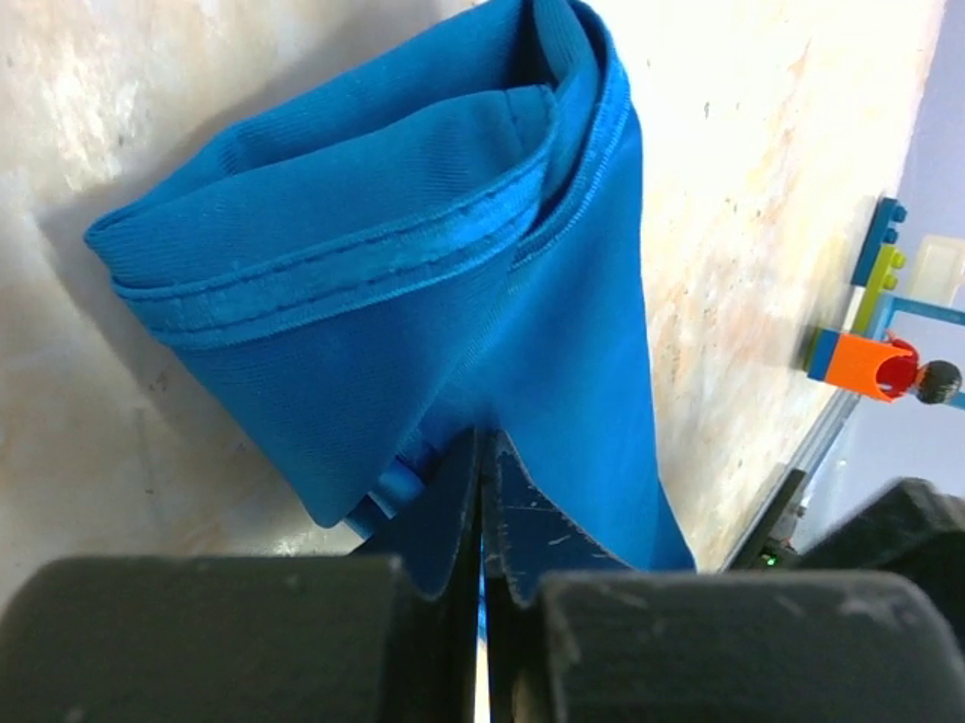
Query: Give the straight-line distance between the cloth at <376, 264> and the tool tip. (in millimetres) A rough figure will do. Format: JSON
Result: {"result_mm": 73}
